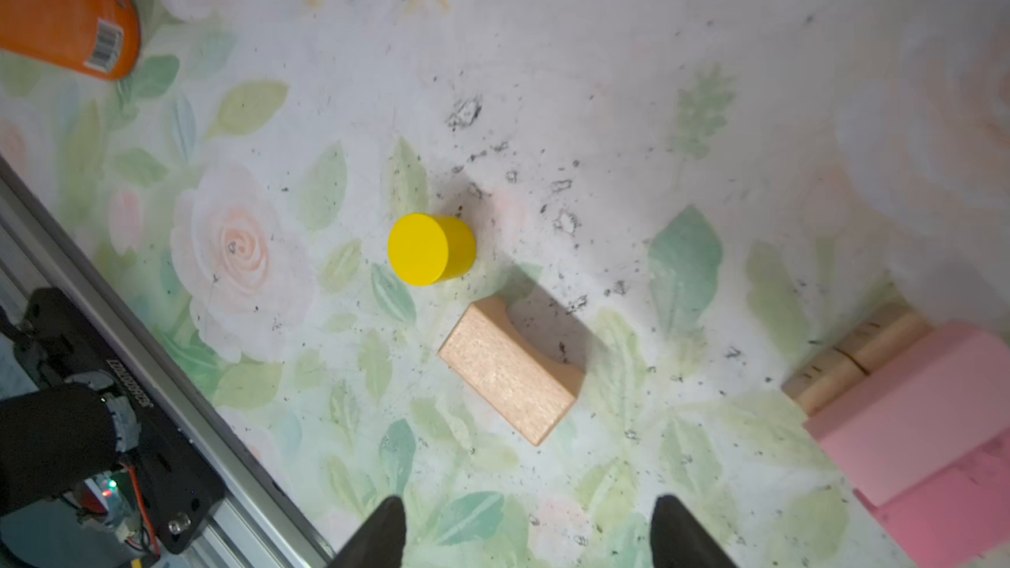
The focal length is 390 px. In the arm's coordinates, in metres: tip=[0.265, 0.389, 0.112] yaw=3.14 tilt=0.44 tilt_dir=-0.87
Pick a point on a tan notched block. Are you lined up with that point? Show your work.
Tan notched block: pixel (529, 385)
Where the gripper would land: (573, 403)
Error right in the image ≈ -0.019 m
Error up in the image ≈ 0.006 m
Image right, in the arm's axes = (cos(yaw), sin(yaw)) = (cos(3.14), sin(3.14)) = (-1.000, 0.002)
Image up, in the arm's axes = (-sin(yaw), cos(yaw)) = (-0.002, -1.000)
Move = error right · image right + error up · image up = -0.019 · (-1.000, 0.002) + 0.006 · (-0.002, -1.000) = (0.019, -0.006) m
Goal = tip + move = (0.265, 0.389) + (0.019, -0.006) = (0.284, 0.383) m
Length of the move = √(0.019² + (-0.006)²) = 0.01992 m
Lined up (within 0.02 m)? 0.01992 < 0.02, so yes
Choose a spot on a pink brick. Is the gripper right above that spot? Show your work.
Pink brick: pixel (956, 390)
Where the gripper would land: (573, 403)
Error right in the image ≈ 0.124 m
Error up in the image ≈ 0.018 m
Image right, in the arm's axes = (cos(yaw), sin(yaw)) = (cos(3.14), sin(3.14)) = (-1.000, 0.002)
Image up, in the arm's axes = (-sin(yaw), cos(yaw)) = (-0.002, -1.000)
Move = error right · image right + error up · image up = 0.124 · (-1.000, 0.002) + 0.018 · (-0.002, -1.000) = (-0.124, -0.018) m
Goal = tip + move = (0.265, 0.389) + (-0.124, -0.018) = (0.141, 0.371) m
Length of the move = √((-0.124)² + (-0.018)²) = 0.125 m
Lined up (within 0.02 m)? 0.125 ≥ 0.02, so no
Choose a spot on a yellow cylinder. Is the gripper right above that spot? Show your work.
Yellow cylinder: pixel (433, 249)
Where the gripper would land: (573, 403)
Error right in the image ≈ -0.061 m
Error up in the image ≈ 0.059 m
Image right, in the arm's axes = (cos(yaw), sin(yaw)) = (cos(3.14), sin(3.14)) = (-1.000, 0.002)
Image up, in the arm's axes = (-sin(yaw), cos(yaw)) = (-0.002, -1.000)
Move = error right · image right + error up · image up = -0.061 · (-1.000, 0.002) + 0.059 · (-0.002, -1.000) = (0.061, -0.059) m
Goal = tip + move = (0.265, 0.389) + (0.061, -0.059) = (0.326, 0.330) m
Length of the move = √(0.061² + (-0.059)²) = 0.085 m
Lined up (within 0.02 m)? 0.085 ≥ 0.02, so no
